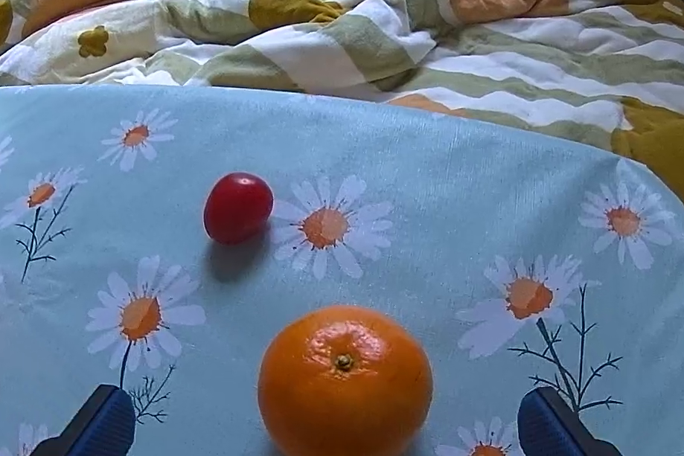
1. Using screen coordinates where y increases downward, is the dy needed to move a cursor from the orange @ <344, 377> to the red cherry tomato @ <237, 213> positive or negative?
negative
2. Suppose the camera faces due south. Is the orange @ <344, 377> on the west or east side of the red cherry tomato @ <237, 213>?
west
3. Tearing strips off a print of this image starting at its bottom, which of the red cherry tomato @ <237, 213> or the orange @ <344, 377> is torn away first?
the orange
4. Suppose a depth-based mist overlay is applied to the picture. Which of the orange @ <344, 377> or the red cherry tomato @ <237, 213> would be hidden less by the mist?
the orange
5. Which wording, farther from or closer to, turns 'the red cherry tomato @ <237, 213> is ___ the lens than the orange @ <344, 377>' into a correct statement?
farther from
6. Which side of the orange @ <344, 377>, right or left in the camera view, faces away from the red cherry tomato @ <237, 213>?
right
